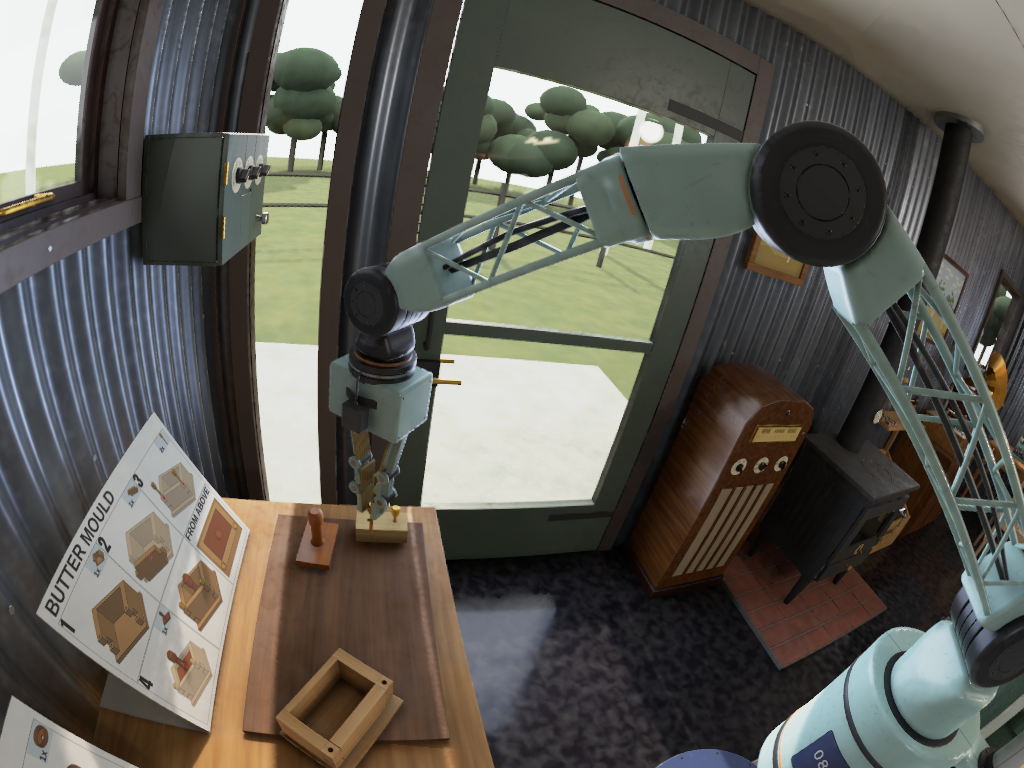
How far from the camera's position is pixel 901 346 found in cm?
151.3

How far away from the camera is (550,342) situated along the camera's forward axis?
4.699ft

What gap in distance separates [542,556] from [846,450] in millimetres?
1488

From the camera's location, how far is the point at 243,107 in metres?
0.872

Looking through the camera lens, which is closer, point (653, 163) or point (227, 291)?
point (653, 163)

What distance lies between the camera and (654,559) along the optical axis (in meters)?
1.807

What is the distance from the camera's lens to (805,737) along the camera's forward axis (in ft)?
1.717

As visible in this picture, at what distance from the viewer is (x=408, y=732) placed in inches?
20.61

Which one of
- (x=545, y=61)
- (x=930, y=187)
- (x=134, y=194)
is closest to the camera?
(x=134, y=194)

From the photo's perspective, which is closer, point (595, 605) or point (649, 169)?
point (649, 169)

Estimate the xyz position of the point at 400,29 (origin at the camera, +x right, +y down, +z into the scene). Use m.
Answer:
(-0.277, -0.879, 0.904)

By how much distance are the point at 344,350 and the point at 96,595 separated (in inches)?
38.72

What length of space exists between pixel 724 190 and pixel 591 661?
5.402 ft

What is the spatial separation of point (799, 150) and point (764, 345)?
5.420ft

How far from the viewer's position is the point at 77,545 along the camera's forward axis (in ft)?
1.226

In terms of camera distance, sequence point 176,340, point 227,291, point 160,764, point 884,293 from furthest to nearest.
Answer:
point 227,291 > point 176,340 > point 160,764 > point 884,293

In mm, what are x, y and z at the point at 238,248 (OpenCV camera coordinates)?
(-543, -269, 792)

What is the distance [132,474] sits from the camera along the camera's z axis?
52.6cm

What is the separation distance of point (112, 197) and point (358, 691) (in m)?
0.853

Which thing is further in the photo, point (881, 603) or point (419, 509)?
point (881, 603)

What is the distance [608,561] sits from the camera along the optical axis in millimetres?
1970

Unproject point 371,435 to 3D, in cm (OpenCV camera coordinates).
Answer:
(-44.9, 16.5, 144.3)

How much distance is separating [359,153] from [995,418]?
4.259 feet
